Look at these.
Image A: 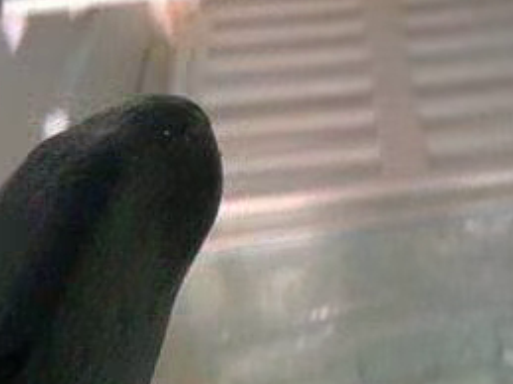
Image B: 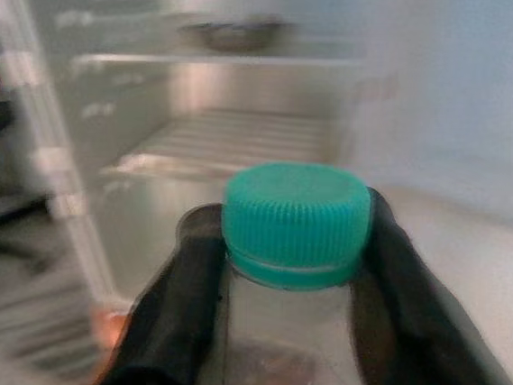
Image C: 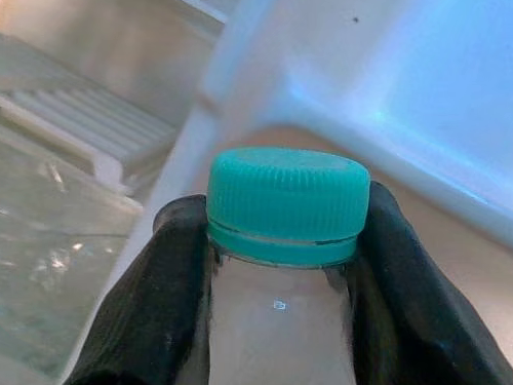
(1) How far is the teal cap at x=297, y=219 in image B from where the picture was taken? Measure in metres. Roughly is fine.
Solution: 0.06 m.
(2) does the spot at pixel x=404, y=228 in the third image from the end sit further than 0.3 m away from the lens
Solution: Yes.
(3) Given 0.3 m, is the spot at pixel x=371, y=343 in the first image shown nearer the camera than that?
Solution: No.
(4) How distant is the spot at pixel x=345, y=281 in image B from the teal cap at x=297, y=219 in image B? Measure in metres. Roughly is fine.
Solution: 0.02 m.
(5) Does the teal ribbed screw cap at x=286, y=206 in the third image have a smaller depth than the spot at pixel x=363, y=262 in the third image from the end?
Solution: Yes.
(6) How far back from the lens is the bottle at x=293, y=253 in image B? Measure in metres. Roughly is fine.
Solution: 0.07 m.
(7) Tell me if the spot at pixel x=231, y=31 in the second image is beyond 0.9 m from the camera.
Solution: No.
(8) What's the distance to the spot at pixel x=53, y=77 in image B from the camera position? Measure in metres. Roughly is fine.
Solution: 0.46 m.
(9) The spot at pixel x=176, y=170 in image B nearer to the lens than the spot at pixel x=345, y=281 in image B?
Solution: No.
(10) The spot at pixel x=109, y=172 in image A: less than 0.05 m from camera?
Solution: No.
